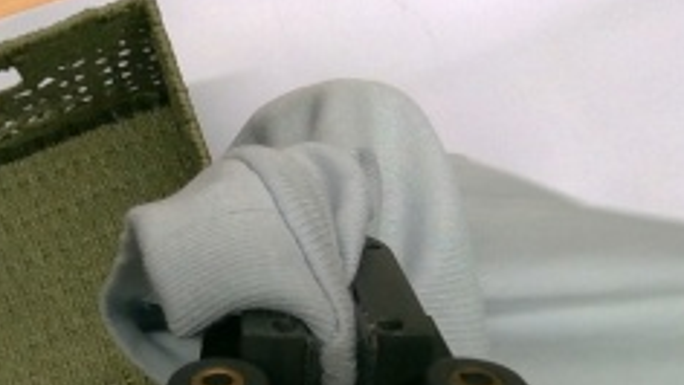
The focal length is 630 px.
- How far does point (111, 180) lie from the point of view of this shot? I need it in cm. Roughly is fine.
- About 42 centimetres.
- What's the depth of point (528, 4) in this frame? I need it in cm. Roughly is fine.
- Estimated at 52 centimetres.
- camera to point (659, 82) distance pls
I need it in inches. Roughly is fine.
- About 20 inches from the camera.
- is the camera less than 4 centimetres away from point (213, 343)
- No
